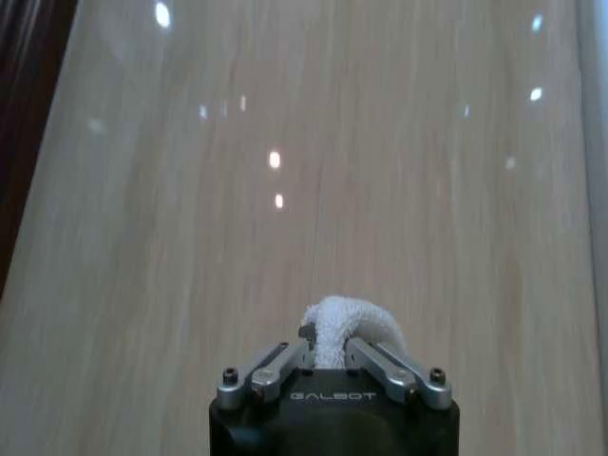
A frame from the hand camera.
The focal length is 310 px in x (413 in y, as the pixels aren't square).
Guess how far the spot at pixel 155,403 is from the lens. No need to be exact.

9 in

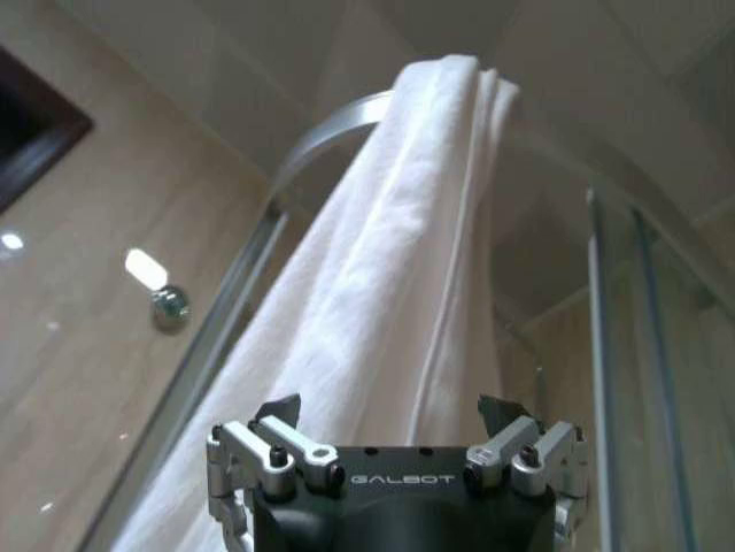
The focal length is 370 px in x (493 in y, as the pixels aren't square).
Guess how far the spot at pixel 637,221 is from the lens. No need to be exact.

18 in

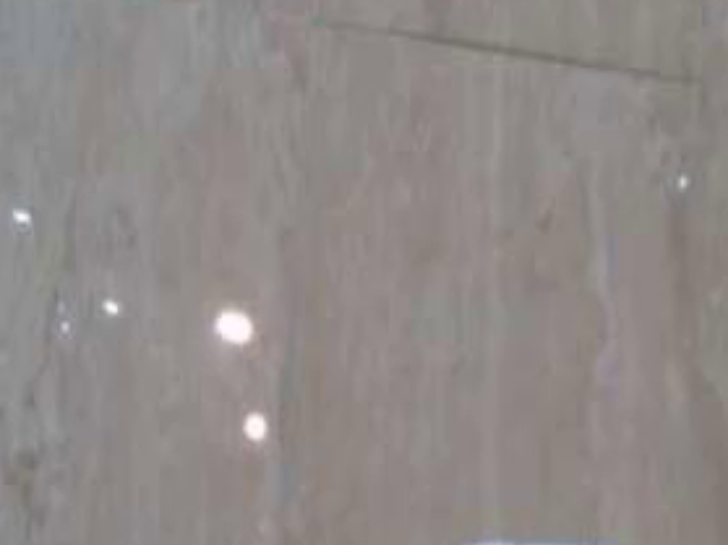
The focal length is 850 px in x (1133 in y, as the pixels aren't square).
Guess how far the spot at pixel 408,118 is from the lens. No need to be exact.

15 in

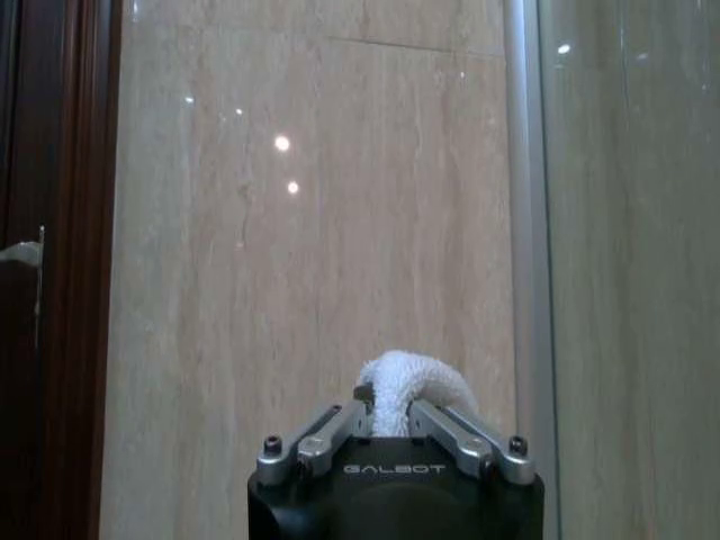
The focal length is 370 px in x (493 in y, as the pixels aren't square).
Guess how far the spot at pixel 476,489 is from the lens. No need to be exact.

5 in

